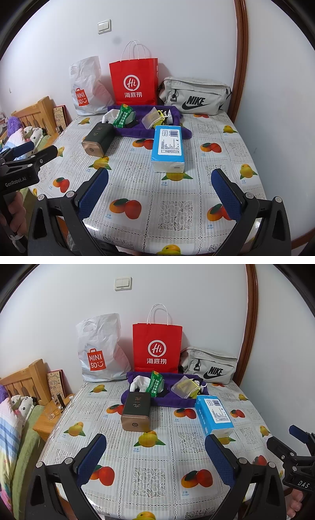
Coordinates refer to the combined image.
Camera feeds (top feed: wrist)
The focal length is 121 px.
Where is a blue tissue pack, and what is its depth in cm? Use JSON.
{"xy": [168, 147], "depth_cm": 34.3}
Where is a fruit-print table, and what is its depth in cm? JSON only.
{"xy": [177, 205], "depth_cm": 25.9}
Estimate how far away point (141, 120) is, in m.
0.55
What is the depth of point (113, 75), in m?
0.54
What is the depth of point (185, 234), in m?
0.20
